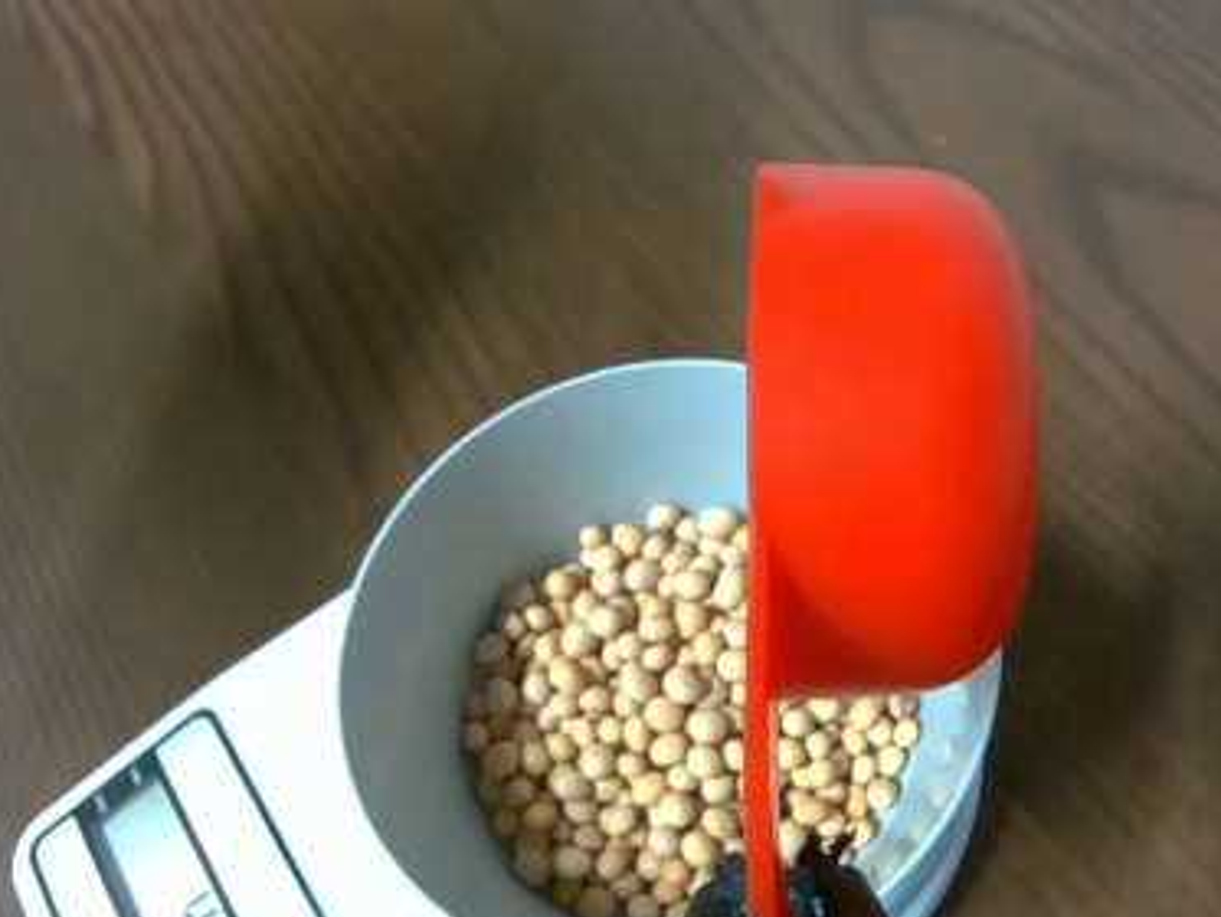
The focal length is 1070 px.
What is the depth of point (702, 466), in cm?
23.3
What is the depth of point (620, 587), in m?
0.23
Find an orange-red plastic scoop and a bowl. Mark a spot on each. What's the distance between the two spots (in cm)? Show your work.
Orange-red plastic scoop: at (888, 312), depth ≈ 10.0 cm
Bowl: at (613, 443), depth ≈ 22.8 cm
Offset in the image plane ≈ 4.3 cm
Depth offset = 22.8 - 10.0 = 12.8 cm
Distance = √(offset in the image plane² + depth offset²) = √(4.3² + 12.8²) = 13.5 cm
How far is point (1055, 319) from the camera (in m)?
0.32
